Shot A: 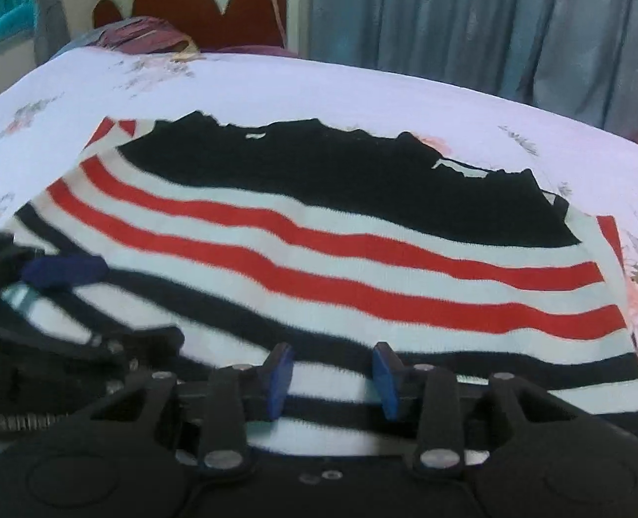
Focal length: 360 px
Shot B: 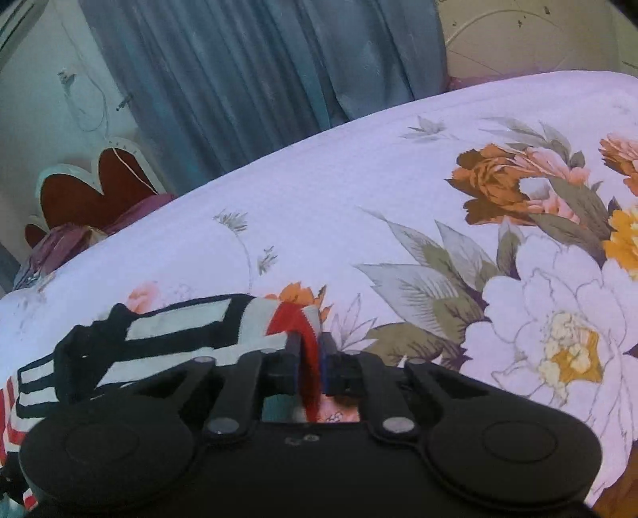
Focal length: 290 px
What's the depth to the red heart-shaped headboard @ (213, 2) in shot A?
Roughly 53.6 inches.

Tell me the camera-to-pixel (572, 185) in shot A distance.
Roughly 11.6 inches.

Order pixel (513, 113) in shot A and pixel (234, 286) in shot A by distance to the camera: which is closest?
Pixel (234, 286) in shot A.

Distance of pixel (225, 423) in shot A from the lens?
Roughly 2.7 inches.

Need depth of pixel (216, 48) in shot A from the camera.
Roughly 59.2 inches.

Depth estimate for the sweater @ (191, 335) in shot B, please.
Roughly 7.2 inches.

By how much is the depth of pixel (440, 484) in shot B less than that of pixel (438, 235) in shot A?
7.1 inches.

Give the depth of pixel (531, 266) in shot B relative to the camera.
Roughly 5.2 inches.

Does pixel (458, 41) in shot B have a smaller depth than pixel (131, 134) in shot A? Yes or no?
No.

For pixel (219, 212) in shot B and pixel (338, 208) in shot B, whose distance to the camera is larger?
Pixel (219, 212) in shot B.

